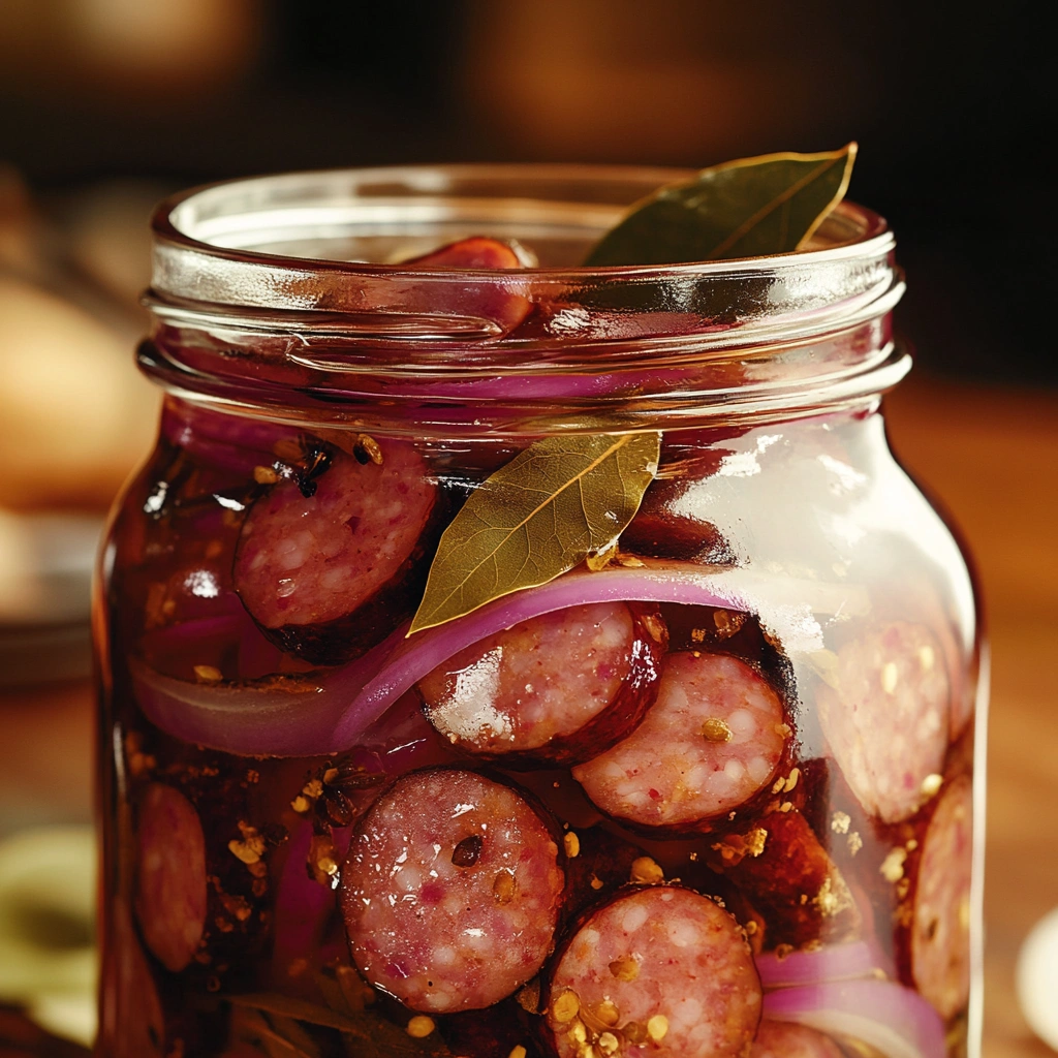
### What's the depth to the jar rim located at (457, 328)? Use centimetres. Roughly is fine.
22

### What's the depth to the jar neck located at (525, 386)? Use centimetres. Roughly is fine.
23

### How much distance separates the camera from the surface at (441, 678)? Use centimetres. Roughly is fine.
22

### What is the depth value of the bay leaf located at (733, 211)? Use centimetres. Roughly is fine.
27

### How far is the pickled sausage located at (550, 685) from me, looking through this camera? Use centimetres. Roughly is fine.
22

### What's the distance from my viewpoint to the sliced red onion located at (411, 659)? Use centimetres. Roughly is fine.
22

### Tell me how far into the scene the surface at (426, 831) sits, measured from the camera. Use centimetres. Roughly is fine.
22

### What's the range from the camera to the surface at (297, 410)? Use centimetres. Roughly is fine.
23

